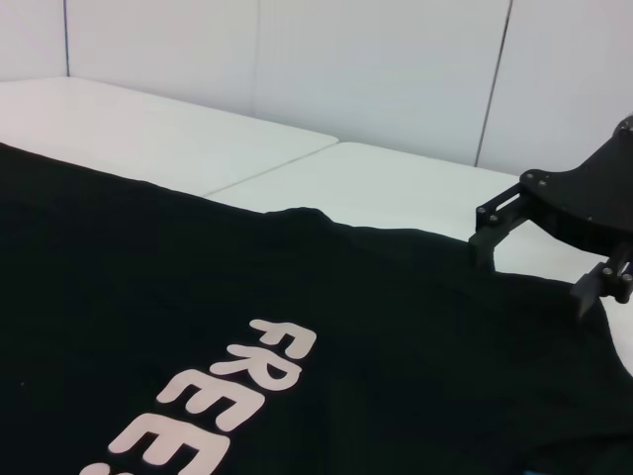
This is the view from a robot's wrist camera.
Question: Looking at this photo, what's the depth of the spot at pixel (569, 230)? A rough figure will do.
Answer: approx. 39 centimeters

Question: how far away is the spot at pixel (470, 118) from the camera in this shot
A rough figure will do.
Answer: approx. 83 centimeters

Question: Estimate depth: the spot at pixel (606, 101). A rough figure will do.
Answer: approx. 75 centimeters

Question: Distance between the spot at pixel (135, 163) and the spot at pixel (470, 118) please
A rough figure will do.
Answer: approx. 45 centimeters

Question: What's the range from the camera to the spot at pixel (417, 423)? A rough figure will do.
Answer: approx. 32 centimeters

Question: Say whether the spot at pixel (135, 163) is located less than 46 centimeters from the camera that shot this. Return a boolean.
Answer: false

